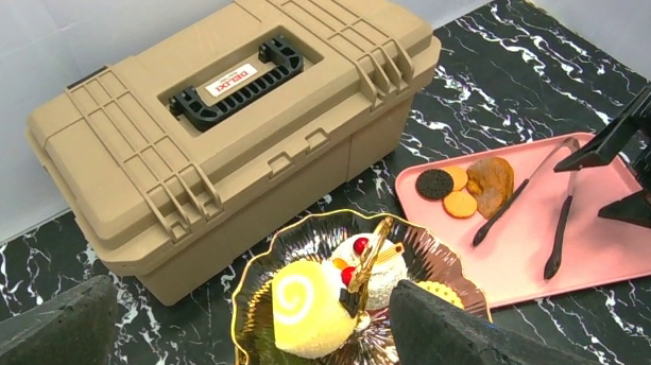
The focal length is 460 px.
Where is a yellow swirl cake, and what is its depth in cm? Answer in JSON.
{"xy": [311, 318], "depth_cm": 28.3}
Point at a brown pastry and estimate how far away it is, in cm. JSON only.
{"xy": [490, 172], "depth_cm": 62.1}
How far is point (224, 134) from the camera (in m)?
0.45
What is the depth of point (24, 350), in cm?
9.2
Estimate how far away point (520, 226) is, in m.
0.60
